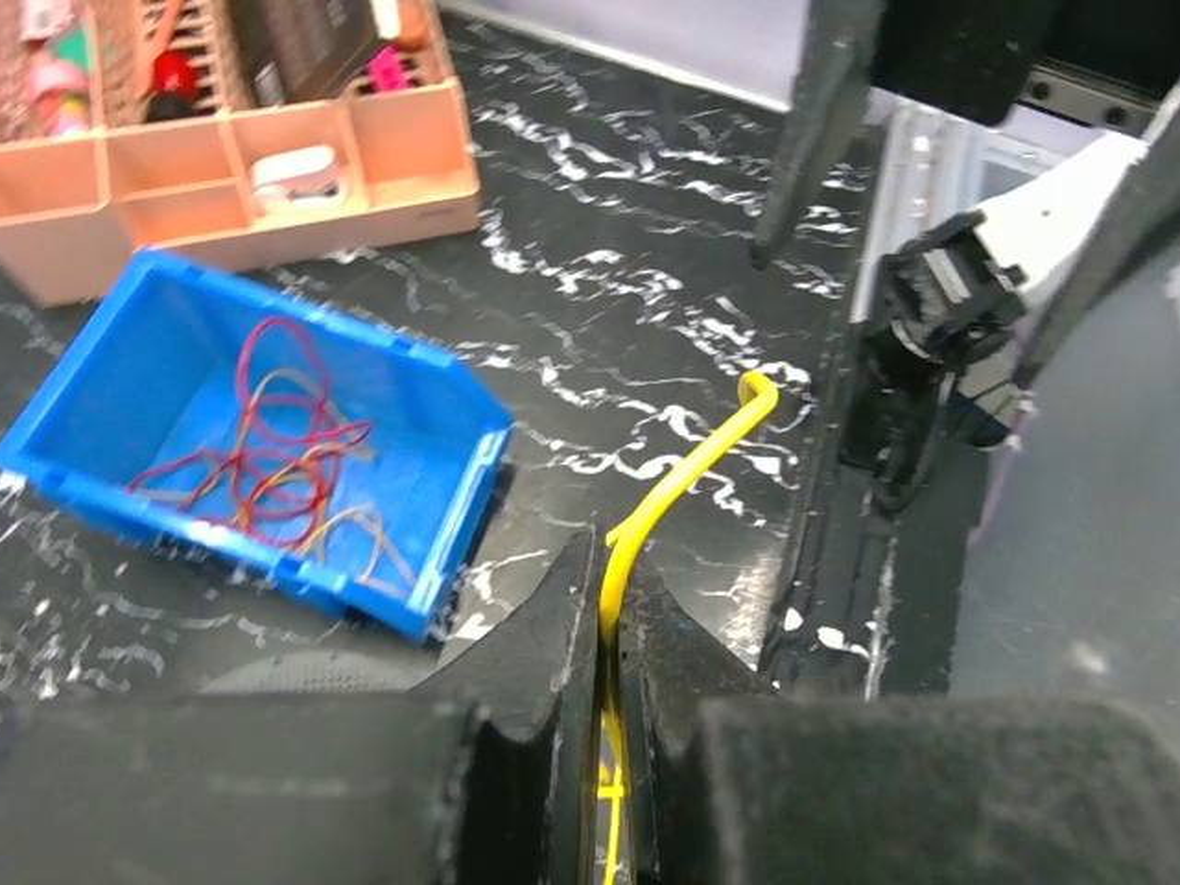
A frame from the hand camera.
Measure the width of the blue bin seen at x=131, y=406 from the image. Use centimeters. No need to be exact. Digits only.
15
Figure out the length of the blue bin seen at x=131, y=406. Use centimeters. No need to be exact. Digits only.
25
